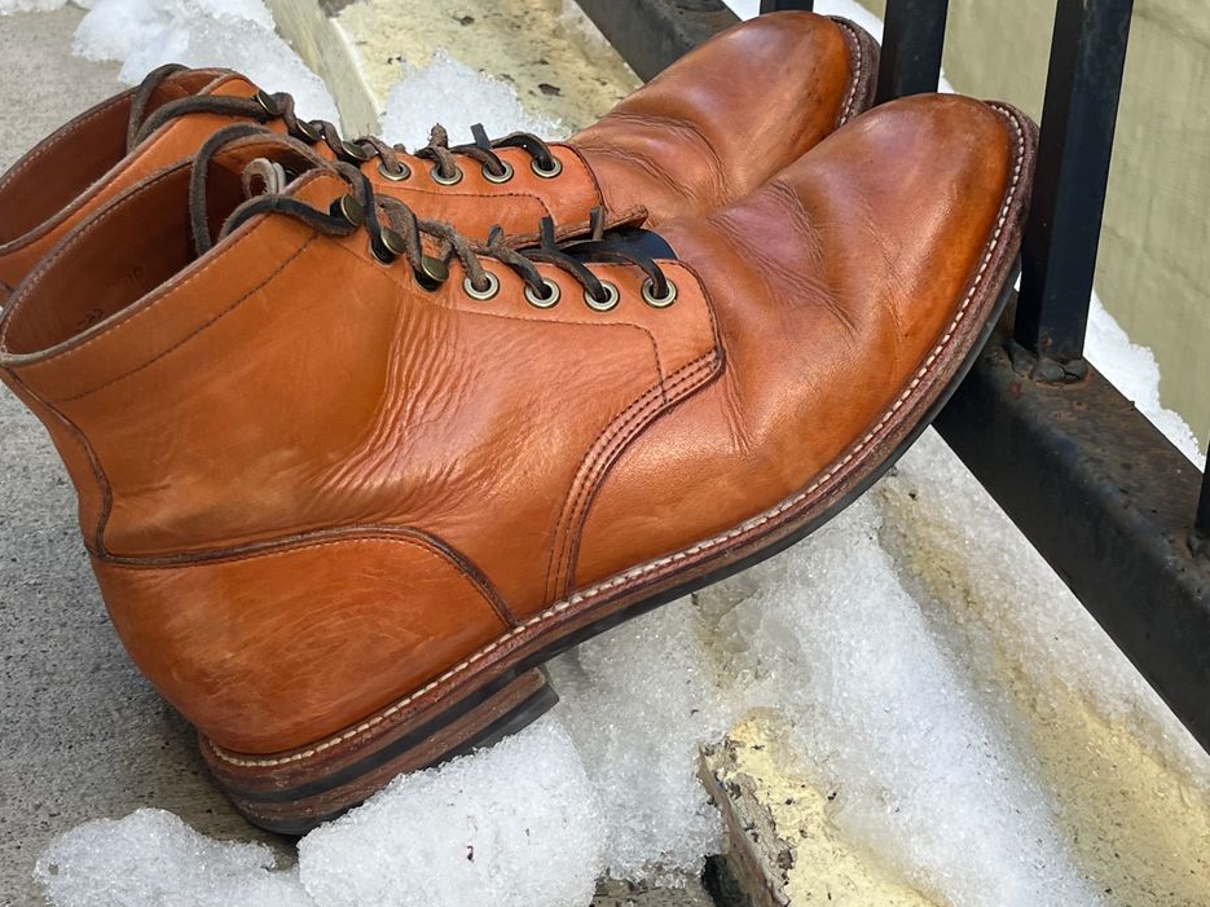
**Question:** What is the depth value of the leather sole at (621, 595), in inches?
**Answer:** The camera is 32.4 inches from the leather sole at (621, 595).

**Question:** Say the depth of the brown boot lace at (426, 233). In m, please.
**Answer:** About 0.815 metres from the camera.

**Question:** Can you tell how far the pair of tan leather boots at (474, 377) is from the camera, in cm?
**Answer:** Roughly 80.5 centimetres from the viewpoint.

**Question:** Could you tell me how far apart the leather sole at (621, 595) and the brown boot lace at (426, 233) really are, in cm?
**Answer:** ~11.4 centimetres

